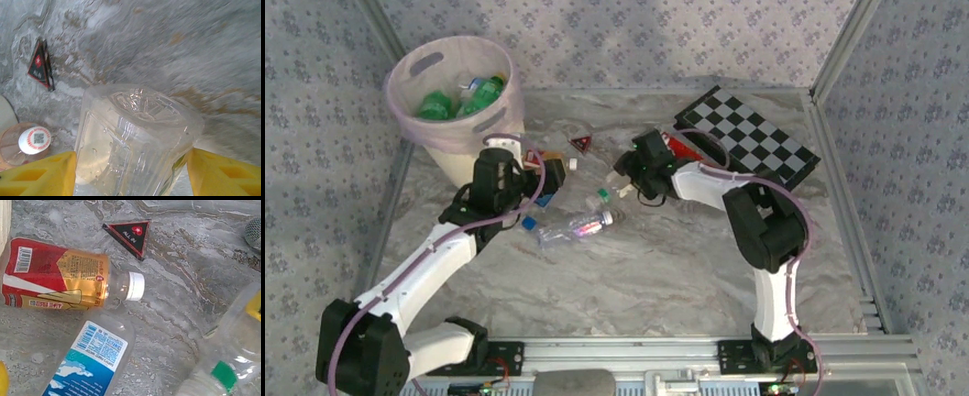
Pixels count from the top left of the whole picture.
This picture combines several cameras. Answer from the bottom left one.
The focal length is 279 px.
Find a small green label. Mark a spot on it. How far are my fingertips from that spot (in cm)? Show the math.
Where the fingertips would meet: pixel (145, 375), depth: about 9.3 cm
Small green label: pixel (223, 375), depth: about 24.9 cm
Ahead = object depth - fingertip depth = 24.9 - 9.3 = 15.6 cm
Right of the fingertips: about 7.3 cm
Down from the fingertips: about 5.9 cm
Total distance = sqrt(ahead^2 + right^2 + down^2) = sqrt(15.6^2 + 7.3^2 + 5.9^2) = 18.2 cm
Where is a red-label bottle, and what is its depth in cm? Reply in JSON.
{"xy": [57, 282], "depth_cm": 24.3}
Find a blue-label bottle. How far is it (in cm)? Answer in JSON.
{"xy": [80, 380], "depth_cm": 20.9}
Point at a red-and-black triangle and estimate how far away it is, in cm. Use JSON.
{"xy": [129, 235], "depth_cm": 35.6}
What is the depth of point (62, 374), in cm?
20.8
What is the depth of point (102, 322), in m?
0.241
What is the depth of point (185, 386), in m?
0.250
